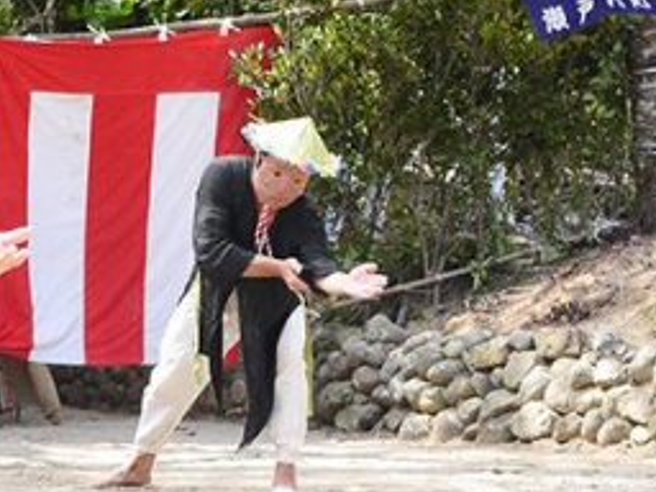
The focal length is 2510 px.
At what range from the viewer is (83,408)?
14035 mm

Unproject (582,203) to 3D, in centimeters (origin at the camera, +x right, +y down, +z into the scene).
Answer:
(139, -23, 1375)

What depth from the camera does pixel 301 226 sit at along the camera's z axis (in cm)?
952

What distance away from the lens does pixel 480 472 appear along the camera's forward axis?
1081 cm

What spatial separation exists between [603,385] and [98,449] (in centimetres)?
240

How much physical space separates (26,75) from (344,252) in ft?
6.34

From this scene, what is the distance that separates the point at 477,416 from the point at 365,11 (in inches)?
90.1

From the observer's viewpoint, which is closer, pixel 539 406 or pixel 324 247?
pixel 324 247

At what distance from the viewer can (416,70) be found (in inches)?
517

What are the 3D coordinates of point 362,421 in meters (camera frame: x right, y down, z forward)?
(0.18, 0.89, 12.84)

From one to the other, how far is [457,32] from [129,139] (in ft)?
5.97

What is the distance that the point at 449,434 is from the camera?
489 inches

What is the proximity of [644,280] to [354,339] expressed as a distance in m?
1.53

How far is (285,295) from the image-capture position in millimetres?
9516

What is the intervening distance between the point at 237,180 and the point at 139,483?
1286mm

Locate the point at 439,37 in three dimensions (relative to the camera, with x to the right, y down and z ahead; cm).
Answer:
(59, -110, 1323)

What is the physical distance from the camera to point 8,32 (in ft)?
44.6

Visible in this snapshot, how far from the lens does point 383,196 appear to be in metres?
13.4

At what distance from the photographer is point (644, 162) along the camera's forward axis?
44.9 ft

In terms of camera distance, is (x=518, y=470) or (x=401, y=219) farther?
(x=401, y=219)
